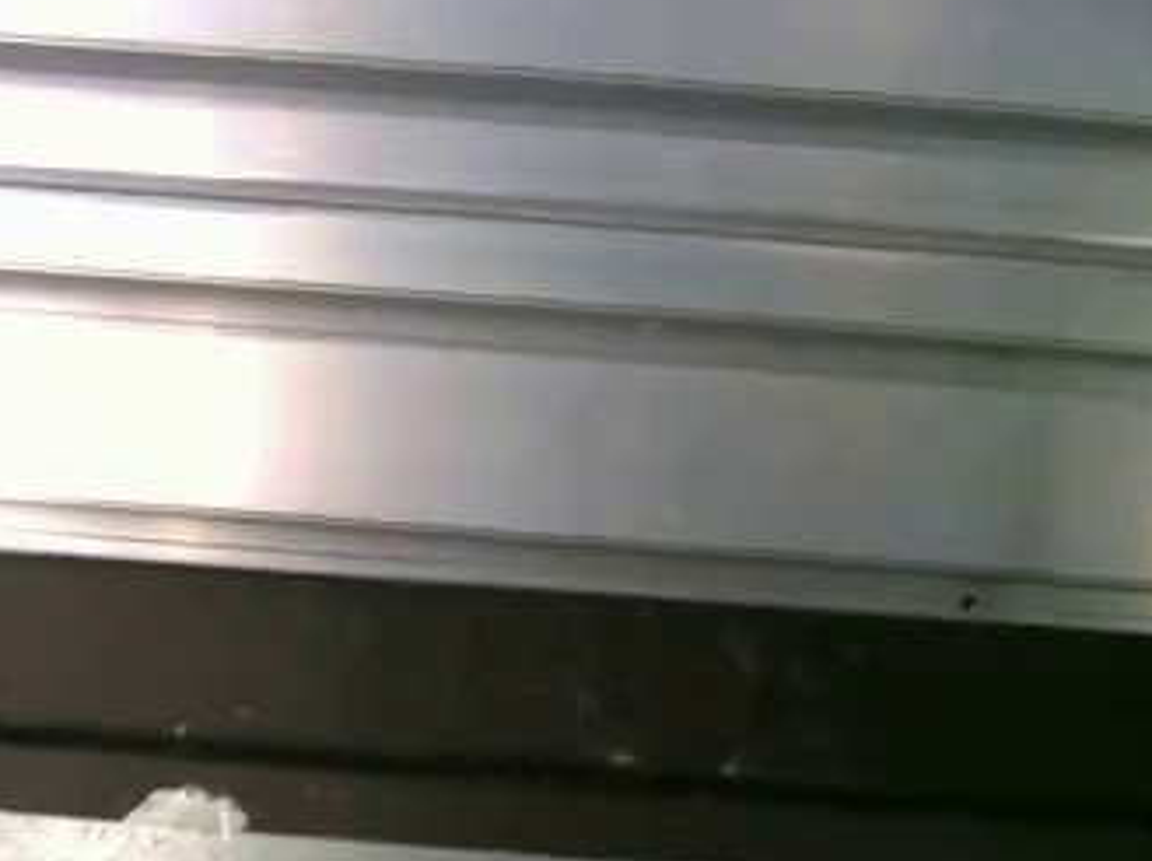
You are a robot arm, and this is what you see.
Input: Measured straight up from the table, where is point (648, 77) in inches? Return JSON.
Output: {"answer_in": 0.0}
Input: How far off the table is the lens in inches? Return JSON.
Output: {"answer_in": 9.3}
